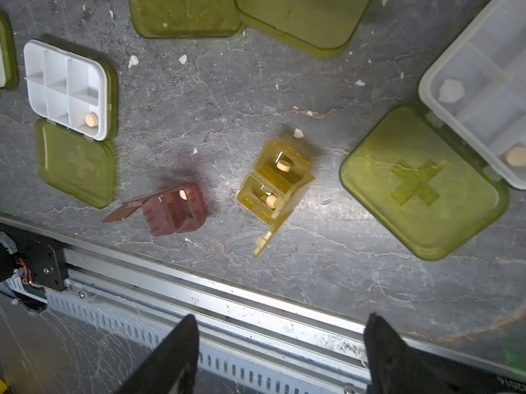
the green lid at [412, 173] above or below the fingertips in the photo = above
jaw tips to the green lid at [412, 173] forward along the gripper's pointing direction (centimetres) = 10.7
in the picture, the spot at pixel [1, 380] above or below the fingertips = below
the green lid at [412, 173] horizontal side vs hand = right
